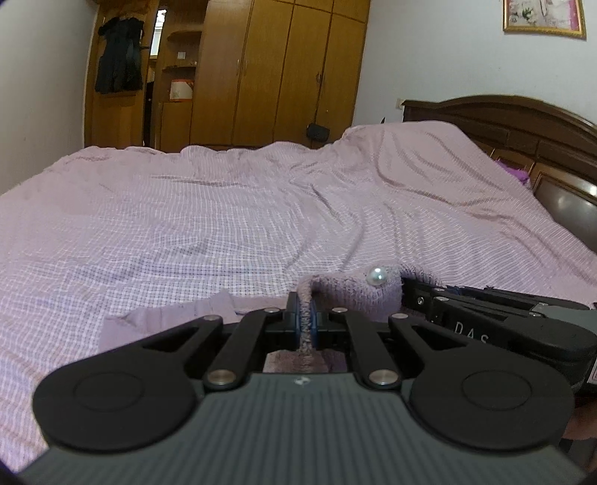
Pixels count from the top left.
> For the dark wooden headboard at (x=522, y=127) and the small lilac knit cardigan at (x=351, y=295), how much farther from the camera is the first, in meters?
0.83
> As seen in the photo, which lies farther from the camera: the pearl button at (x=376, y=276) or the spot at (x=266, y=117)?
spot at (x=266, y=117)
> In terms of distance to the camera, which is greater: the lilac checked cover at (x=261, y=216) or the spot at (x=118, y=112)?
spot at (x=118, y=112)
